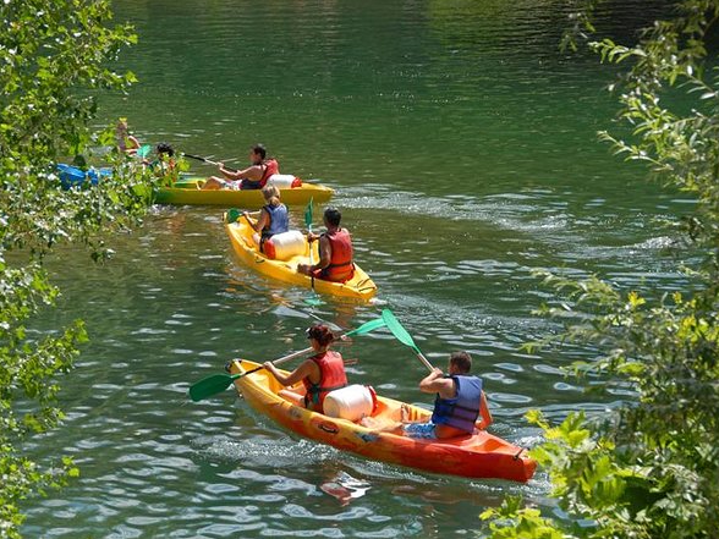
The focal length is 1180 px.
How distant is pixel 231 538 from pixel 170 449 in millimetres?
2129

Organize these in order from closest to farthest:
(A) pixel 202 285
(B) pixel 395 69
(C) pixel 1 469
1. (C) pixel 1 469
2. (A) pixel 202 285
3. (B) pixel 395 69

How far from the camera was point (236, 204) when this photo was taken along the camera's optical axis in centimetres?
2293

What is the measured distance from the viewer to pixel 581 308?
15.7m

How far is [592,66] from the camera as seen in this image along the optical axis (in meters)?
37.8

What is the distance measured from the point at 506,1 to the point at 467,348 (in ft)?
140

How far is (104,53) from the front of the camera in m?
8.57

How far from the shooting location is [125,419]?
12975 millimetres

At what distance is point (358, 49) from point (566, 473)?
38.7 meters

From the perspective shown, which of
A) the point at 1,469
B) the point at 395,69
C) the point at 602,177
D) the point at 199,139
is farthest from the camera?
the point at 395,69

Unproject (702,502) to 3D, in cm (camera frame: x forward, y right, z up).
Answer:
(544, 157, -107)

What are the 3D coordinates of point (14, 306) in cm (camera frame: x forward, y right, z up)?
(802, -235, -25)

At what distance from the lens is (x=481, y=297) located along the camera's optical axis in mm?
16560

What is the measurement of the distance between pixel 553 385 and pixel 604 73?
24367mm

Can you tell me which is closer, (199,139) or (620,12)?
(199,139)

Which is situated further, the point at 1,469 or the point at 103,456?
the point at 103,456

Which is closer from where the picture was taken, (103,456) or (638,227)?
(103,456)

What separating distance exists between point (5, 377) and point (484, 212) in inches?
567

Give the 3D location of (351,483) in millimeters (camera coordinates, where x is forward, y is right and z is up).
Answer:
(11538, -78, -2086)

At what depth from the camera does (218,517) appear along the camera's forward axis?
10737 millimetres

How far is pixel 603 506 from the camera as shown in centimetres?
601

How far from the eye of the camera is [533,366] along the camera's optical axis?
14167 millimetres

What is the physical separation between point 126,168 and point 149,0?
53.8 metres
